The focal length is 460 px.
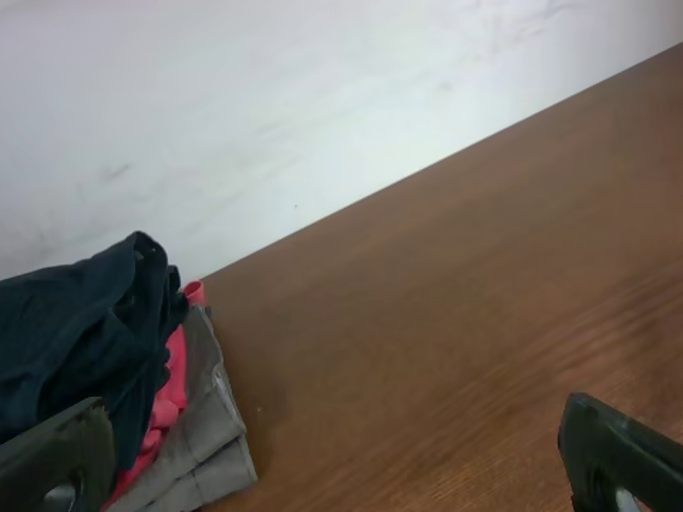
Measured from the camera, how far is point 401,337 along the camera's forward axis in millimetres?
388

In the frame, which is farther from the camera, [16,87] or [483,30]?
[483,30]

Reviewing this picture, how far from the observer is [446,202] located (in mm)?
572

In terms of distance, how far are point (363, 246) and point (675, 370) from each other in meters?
0.33

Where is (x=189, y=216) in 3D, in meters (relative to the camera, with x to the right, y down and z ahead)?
(-0.195, -0.050, 0.594)

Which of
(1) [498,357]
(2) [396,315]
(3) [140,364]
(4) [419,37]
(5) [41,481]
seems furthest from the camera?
(4) [419,37]

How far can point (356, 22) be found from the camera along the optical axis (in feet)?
1.91

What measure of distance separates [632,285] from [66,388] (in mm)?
388

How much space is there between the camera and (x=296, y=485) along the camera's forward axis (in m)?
0.30

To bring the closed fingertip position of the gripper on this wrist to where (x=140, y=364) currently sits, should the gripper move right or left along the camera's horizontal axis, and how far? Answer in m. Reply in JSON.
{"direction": "left", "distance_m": 0.126}

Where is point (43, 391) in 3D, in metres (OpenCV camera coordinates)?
(-0.157, 0.071, 0.240)

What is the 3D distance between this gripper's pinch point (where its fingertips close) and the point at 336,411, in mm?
261

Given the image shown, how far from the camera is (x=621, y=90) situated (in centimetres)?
68.4

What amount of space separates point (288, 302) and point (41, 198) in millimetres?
313

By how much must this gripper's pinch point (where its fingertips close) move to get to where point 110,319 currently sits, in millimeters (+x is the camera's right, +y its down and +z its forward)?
(-148, 7, 201)

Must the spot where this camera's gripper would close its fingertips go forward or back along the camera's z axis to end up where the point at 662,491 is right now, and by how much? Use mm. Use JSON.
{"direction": "back", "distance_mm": 29}

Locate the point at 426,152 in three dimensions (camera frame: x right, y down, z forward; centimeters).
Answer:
(12.4, -15.1, 67.8)

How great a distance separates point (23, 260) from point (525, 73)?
0.73 meters

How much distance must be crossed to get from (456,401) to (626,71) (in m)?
0.69

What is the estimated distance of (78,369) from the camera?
0.27 m

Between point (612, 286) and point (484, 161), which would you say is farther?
point (484, 161)

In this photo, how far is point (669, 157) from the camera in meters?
0.48

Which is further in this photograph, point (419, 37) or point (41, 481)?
point (419, 37)

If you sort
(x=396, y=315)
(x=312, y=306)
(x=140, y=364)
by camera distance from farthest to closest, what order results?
(x=312, y=306) → (x=396, y=315) → (x=140, y=364)

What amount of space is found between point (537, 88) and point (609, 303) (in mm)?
479

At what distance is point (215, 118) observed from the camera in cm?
56.3

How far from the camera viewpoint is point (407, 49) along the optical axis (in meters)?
0.61
